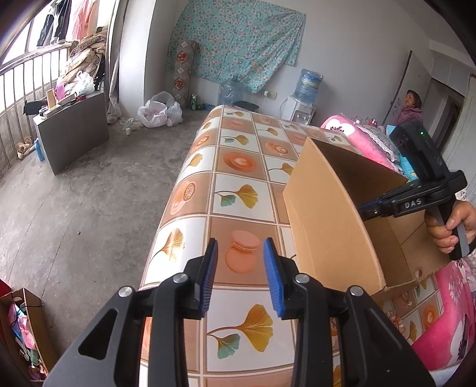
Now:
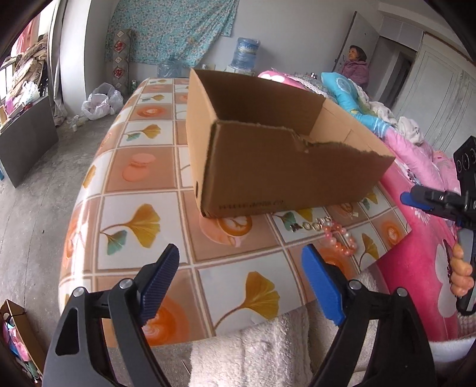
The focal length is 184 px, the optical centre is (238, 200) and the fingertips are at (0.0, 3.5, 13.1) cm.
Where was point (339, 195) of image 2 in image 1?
[402, 286]
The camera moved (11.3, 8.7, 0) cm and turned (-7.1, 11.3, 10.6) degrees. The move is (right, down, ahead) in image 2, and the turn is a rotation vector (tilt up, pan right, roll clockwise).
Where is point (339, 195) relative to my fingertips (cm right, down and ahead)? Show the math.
In image 1: (402, 286)
Lens distortion: too large to triangulate
Estimated depth ≈ 25.8 cm
Right of the camera ≈ 15.9 cm
Down from the camera ≈ -0.9 cm
Offset = (right, down, depth) - fingertips = (15.9, -0.9, 25.8) - (0.0, 3.5, 13.1) = (15.9, -4.4, 12.7) cm
If I closed now, would that point be between the fingertips? no
